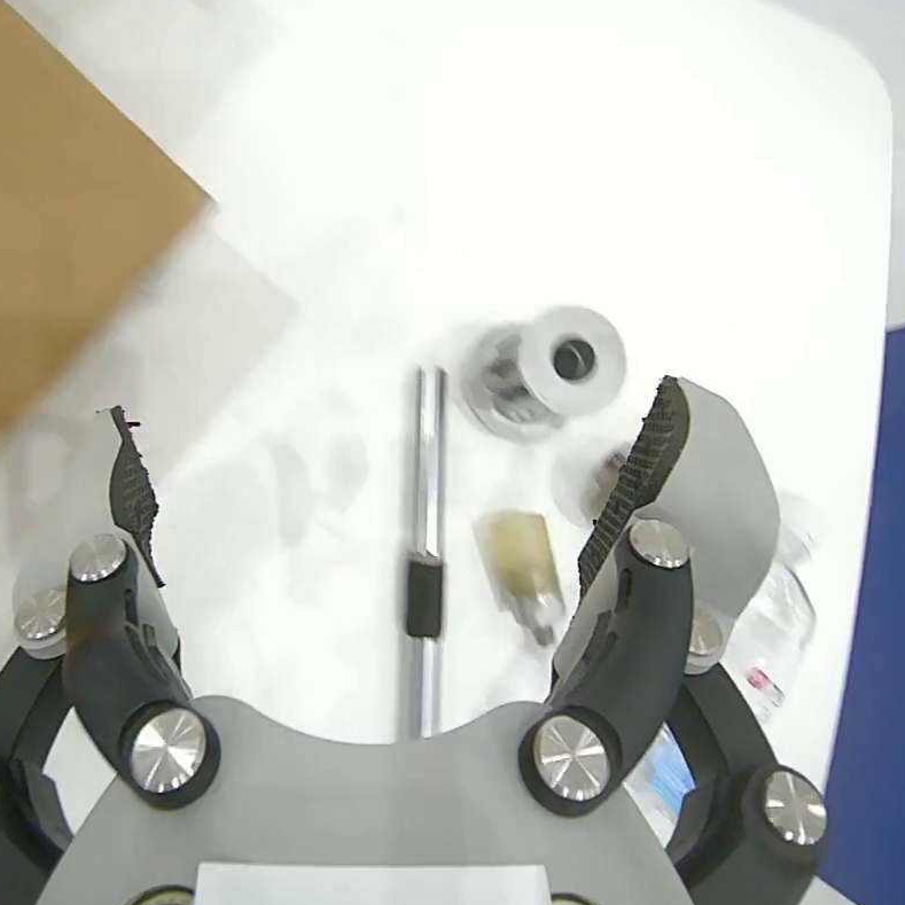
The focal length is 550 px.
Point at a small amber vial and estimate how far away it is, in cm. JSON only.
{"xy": [517, 555], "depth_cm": 24.9}
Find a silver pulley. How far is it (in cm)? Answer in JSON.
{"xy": [548, 368], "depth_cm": 22.0}
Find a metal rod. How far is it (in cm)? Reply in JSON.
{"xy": [427, 477], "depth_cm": 26.7}
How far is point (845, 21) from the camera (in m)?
1.204
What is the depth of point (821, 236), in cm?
32.4
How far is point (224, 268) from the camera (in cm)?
27.2
